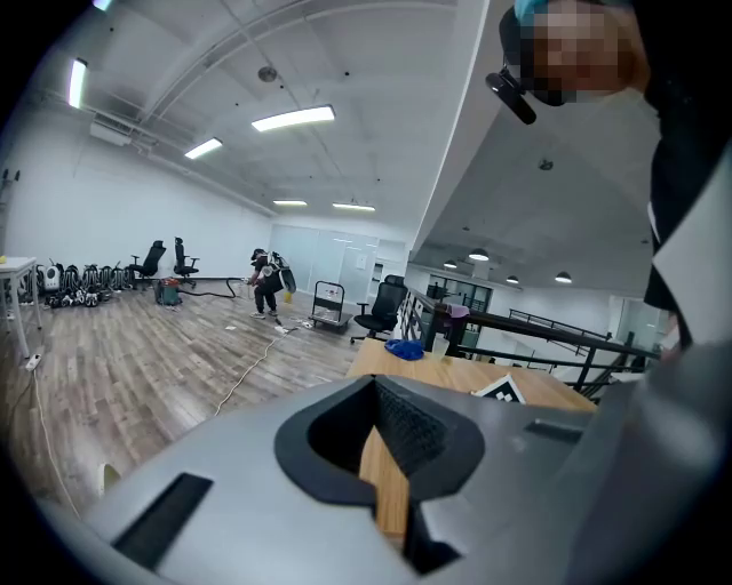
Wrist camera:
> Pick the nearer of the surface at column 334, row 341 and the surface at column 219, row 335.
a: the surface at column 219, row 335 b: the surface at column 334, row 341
a
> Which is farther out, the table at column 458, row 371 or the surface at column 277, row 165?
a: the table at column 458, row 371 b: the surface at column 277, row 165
b
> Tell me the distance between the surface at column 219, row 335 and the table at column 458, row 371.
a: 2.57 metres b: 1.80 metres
a
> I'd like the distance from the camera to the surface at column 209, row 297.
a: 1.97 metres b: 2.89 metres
b
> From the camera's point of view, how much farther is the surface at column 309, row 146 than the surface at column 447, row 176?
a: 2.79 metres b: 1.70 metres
b
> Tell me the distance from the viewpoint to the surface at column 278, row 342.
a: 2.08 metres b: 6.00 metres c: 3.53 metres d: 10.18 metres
a
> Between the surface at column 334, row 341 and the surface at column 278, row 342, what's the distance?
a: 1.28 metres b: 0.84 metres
b
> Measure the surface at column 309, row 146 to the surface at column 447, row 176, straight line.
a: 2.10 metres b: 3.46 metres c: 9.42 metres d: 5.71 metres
b
